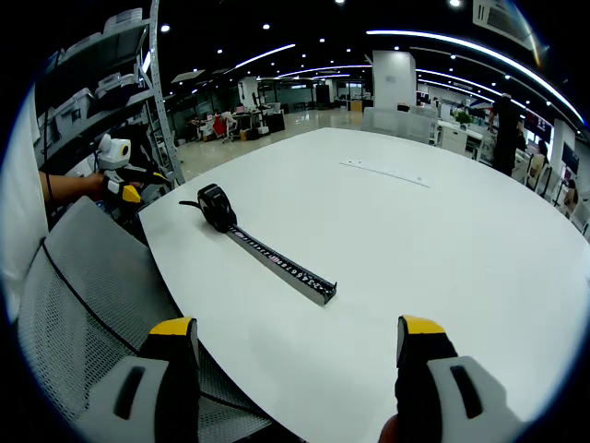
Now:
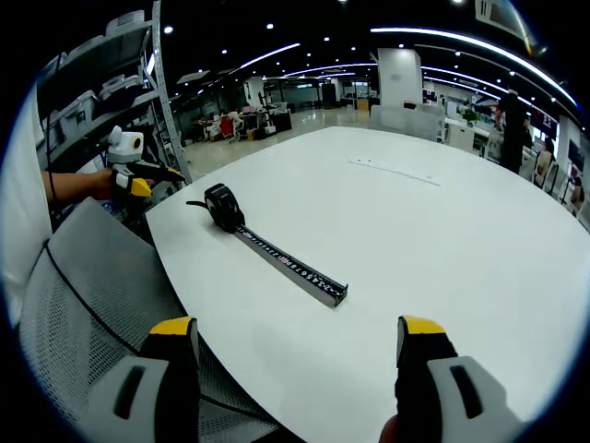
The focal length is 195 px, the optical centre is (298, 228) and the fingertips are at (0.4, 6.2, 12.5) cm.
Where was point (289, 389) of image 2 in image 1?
[287, 390]
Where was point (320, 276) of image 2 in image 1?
[310, 274]
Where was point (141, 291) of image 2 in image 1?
[135, 290]
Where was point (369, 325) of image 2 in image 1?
[359, 323]
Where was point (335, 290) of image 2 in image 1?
[324, 288]
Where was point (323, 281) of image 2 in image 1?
[312, 279]
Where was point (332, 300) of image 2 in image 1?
[321, 298]
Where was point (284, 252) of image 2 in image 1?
[274, 251]
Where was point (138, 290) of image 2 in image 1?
[133, 289]
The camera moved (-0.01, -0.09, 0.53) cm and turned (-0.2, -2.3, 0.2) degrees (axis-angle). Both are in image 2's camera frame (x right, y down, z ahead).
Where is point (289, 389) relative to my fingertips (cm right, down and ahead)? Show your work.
Match in image 1: (287, 390)
Lens distortion: too large to triangulate
Estimated depth ≈ 14.6 cm
Right of the camera ≈ -0.9 cm
Down from the camera ≈ 16.3 cm
From the fingertips = (right, down, depth) - fingertips = (-0.9, 16.3, 14.6) - (0.4, 6.2, 12.5) = (-1.3, 10.1, 2.1) cm
Would the fingertips close on that exact spot? no
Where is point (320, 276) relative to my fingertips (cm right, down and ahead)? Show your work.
Match in image 1: (310, 274)
Lens distortion: small
Without the rotation = (310, 274) rotated by (0.2, 2.3, -0.2) degrees = (318, 273)
Parallax in y = 273 - 276 = -3 px, too small to triangulate
Estimated depth ≈ 24.7 cm
Right of the camera ≈ 2.9 cm
Down from the camera ≈ 6.3 cm
From the fingertips = (right, down, depth) - fingertips = (2.9, 6.3, 24.7) - (0.4, 6.2, 12.5) = (2.5, 0.1, 12.2) cm
Would the fingertips close on that exact spot? no
